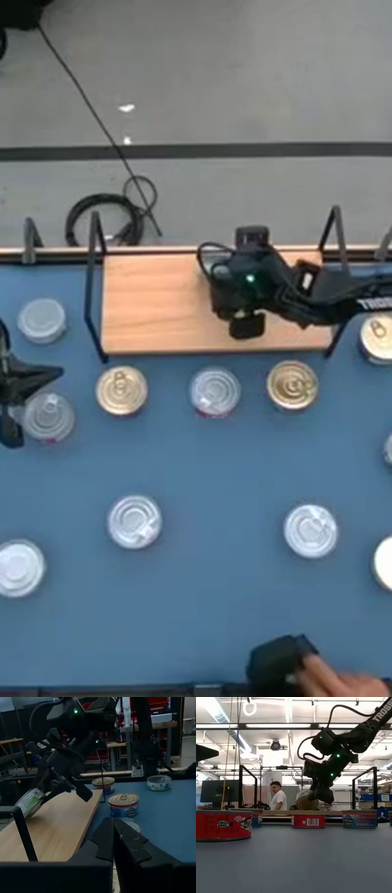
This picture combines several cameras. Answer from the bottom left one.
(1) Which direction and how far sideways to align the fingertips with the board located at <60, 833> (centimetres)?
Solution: 8.7 centimetres to the left
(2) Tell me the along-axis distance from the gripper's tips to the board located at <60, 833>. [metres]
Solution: 0.207 metres
